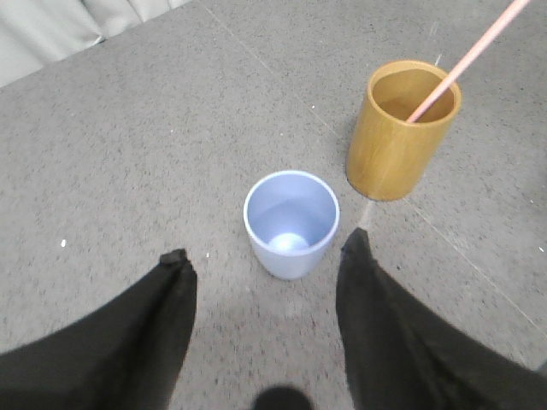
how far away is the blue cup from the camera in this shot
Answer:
42.2 cm
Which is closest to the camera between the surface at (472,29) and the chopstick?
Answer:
The chopstick
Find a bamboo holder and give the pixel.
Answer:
(400,140)
